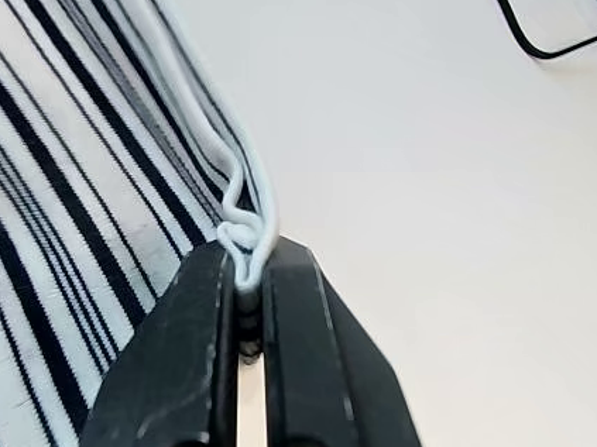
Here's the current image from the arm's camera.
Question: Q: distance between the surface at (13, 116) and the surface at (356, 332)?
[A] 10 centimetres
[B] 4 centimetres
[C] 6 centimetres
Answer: [A] 10 centimetres

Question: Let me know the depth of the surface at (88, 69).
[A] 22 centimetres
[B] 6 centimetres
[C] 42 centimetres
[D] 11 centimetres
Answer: [D] 11 centimetres

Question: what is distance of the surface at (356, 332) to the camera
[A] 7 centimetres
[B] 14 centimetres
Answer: [A] 7 centimetres

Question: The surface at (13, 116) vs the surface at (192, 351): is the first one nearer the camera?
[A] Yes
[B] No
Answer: [B] No

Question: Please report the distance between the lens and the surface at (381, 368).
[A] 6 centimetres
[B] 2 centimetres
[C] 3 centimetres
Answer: [A] 6 centimetres

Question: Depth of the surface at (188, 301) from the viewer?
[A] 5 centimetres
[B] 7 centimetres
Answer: [B] 7 centimetres

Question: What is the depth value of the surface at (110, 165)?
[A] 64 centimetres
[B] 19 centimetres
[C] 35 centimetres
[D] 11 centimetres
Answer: [D] 11 centimetres

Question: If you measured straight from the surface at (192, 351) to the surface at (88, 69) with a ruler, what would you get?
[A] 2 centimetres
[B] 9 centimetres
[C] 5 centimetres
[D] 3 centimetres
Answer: [B] 9 centimetres

